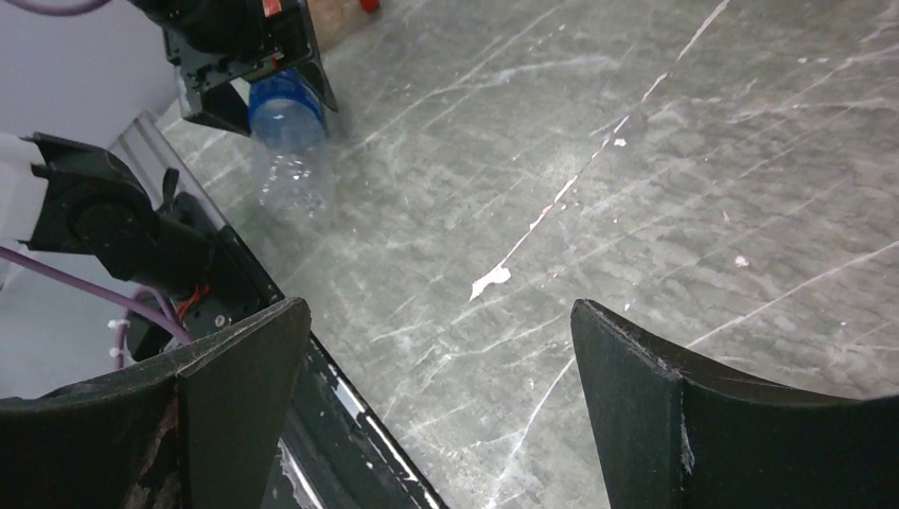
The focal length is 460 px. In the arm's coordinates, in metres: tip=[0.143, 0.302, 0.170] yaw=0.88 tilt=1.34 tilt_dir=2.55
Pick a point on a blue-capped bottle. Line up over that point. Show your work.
Blue-capped bottle: pixel (292, 159)
Where the gripper would land: (552, 386)
Offset right in the picture ≈ -0.196 m
Offset up in the picture ≈ 0.193 m
Picture right, in the arm's axes = (cos(yaw), sin(yaw)) = (cos(0.88), sin(0.88)) = (0.637, 0.771)
Picture up, in the arm's axes = (-sin(yaw), cos(yaw)) = (-0.771, 0.637)
Move = offset right × picture right + offset up × picture up = -0.196 × (0.637, 0.771) + 0.193 × (-0.771, 0.637) = (-0.274, -0.028) m
New position = tip + move = (0.143, 0.302) + (-0.274, -0.028) = (-0.131, 0.274) m
Distance to move = √((-0.274)² + (-0.028)²) = 0.275 m
Lined up before the move (within 0.02 m)? 0.275 ≥ 0.02, so no
